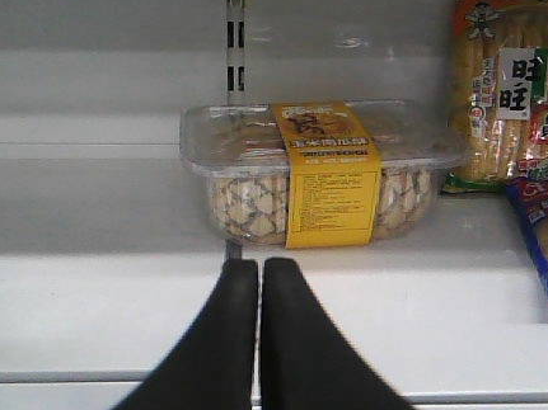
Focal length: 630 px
(1) 17 cm wide hole, the yellow label pass or not
Solution: Yes
(2) For the snack packet at x=511, y=41 and the yellow label, which is farther from the camera?
Solution: The snack packet
